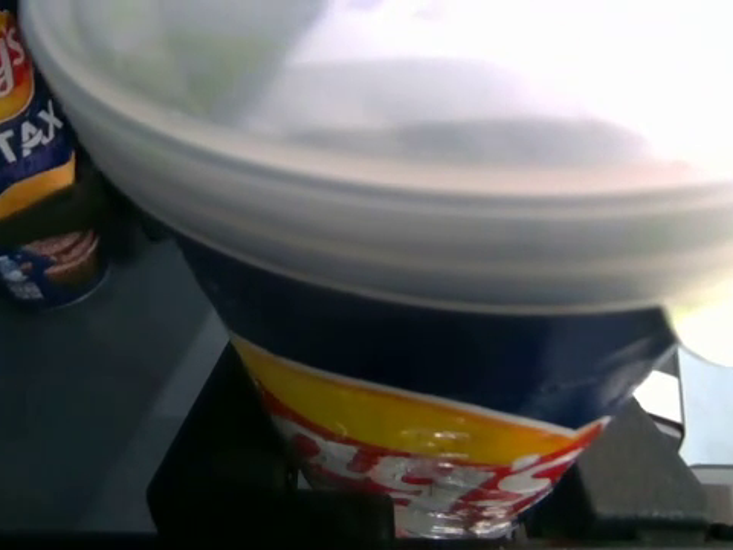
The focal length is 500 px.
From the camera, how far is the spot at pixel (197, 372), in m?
About 0.303 metres.
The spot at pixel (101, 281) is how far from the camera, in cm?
About 31.1 centimetres.
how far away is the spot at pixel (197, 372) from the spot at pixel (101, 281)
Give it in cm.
About 8.5 centimetres.
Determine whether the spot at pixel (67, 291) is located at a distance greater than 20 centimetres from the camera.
Yes.
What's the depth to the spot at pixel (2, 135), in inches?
About 8.3 inches.
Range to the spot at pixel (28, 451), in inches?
About 10.1 inches.
